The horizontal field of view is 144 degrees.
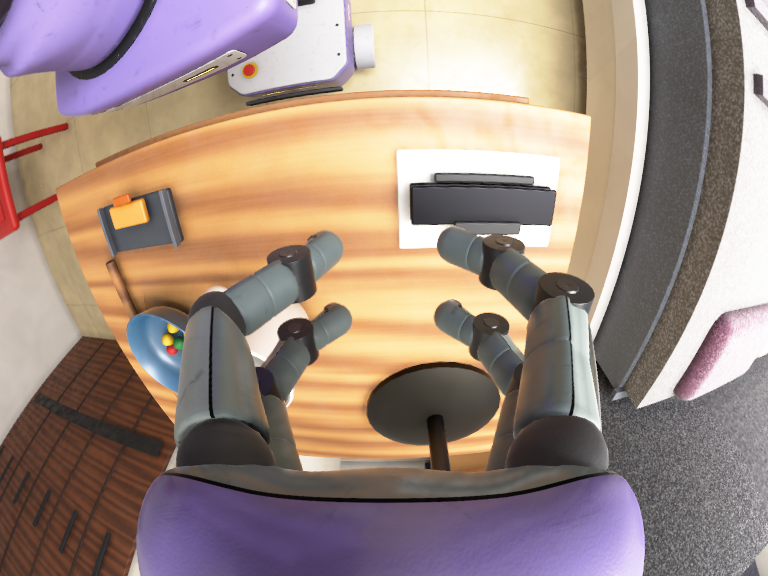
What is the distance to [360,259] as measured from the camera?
0.945 feet

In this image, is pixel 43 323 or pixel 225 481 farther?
pixel 43 323

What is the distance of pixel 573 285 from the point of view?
0.075 meters

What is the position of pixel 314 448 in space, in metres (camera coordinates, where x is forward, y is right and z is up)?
(0.478, -0.123, -0.283)

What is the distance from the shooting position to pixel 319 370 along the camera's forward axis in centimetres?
36.9

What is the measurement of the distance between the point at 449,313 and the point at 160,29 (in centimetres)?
31.0

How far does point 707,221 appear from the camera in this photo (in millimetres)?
407

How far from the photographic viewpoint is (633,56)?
0.438 meters

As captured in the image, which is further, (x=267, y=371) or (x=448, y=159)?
(x=448, y=159)

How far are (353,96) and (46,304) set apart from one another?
8.127 feet

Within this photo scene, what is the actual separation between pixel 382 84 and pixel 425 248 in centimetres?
83.8

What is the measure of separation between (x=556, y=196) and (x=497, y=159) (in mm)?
73

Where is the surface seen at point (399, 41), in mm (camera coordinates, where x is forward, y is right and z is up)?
(758, 50, 793)

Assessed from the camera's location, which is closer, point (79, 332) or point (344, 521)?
point (344, 521)

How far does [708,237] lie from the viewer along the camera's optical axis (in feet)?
1.346

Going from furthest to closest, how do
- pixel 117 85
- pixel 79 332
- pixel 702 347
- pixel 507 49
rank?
pixel 79 332 → pixel 507 49 → pixel 702 347 → pixel 117 85

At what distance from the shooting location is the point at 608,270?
0.757m

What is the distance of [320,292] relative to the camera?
308mm

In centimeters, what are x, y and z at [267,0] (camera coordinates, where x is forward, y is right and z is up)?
(14.0, -8.5, 21.0)

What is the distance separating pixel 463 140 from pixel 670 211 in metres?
0.730

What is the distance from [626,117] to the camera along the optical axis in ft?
1.821

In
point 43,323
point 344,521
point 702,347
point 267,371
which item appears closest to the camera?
point 344,521

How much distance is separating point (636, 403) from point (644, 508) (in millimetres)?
332
